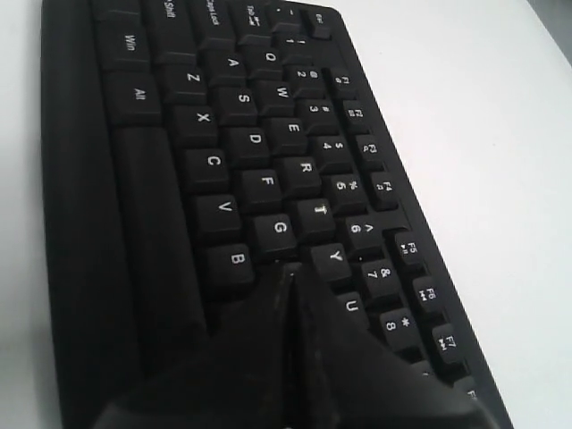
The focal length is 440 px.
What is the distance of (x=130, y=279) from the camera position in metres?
0.134

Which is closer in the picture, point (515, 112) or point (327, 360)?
point (327, 360)

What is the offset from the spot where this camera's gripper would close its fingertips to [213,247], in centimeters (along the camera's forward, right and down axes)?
(2.6, -2.5, -1.7)

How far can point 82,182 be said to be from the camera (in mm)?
142

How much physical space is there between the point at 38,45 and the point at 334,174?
0.126 meters

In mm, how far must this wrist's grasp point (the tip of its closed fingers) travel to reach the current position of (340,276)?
44

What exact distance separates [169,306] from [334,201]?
0.076 m

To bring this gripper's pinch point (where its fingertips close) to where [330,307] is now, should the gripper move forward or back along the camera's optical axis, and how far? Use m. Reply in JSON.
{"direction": "back", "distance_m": 0.030}

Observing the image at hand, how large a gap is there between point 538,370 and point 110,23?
24.6 cm

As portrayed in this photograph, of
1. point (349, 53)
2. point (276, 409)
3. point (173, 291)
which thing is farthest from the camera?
point (349, 53)

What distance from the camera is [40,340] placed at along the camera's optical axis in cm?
13.1

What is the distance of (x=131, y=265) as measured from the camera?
135 mm

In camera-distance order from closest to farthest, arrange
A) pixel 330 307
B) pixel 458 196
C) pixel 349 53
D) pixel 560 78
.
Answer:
pixel 330 307
pixel 349 53
pixel 458 196
pixel 560 78

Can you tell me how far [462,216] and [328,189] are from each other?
0.102 m

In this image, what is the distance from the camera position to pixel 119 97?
15.6 centimetres

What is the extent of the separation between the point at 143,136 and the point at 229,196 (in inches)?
1.42

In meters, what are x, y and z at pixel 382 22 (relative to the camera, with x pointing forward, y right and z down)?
(0.290, 0.064, -0.114)

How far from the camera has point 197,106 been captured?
16.8 cm

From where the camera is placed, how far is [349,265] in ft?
0.549

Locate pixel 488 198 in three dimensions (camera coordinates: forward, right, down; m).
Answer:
(0.258, 0.118, 0.001)

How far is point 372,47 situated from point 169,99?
15.5 centimetres

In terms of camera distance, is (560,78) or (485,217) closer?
(485,217)

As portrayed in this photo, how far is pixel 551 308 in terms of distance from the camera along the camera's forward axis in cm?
23.9

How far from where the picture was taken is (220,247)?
0.479 feet

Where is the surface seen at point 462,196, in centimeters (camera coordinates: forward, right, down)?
(24.8, 9.9, 0.0)

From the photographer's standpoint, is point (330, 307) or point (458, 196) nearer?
point (330, 307)

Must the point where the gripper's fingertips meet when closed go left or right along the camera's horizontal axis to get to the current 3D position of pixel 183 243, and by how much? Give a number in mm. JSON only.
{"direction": "left", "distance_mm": 34}
